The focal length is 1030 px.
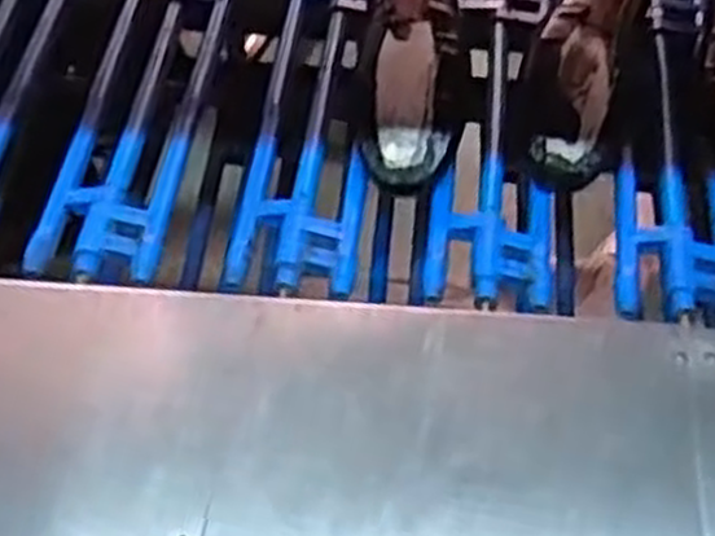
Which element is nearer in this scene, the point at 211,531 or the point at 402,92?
the point at 211,531

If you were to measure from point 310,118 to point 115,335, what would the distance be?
0.934ft

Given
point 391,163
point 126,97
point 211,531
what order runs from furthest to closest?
point 126,97 > point 391,163 > point 211,531

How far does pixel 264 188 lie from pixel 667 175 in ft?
1.070

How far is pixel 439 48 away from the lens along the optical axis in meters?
0.815

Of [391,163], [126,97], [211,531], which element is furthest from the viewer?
[126,97]

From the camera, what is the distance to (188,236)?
1.066 meters

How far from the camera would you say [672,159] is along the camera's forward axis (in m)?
0.841

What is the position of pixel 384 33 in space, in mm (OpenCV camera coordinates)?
(23, -186, 835)

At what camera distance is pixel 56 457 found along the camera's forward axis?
632 millimetres

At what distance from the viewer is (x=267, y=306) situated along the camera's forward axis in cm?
68.8

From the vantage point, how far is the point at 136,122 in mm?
877

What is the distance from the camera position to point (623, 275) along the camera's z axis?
751mm

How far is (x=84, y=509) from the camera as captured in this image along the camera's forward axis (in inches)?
23.84

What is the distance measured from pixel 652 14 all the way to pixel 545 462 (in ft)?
1.661

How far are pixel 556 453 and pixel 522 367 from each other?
6.3 cm

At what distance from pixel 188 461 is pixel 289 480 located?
62 mm

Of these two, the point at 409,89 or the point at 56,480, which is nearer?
the point at 56,480

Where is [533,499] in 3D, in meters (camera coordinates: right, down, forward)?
(0.104, 0.137, 0.598)

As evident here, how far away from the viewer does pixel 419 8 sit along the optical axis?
0.833 m

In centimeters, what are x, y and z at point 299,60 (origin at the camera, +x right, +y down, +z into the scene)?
(-4.8, -18.0, 92.1)

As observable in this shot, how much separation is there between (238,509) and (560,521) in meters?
0.187
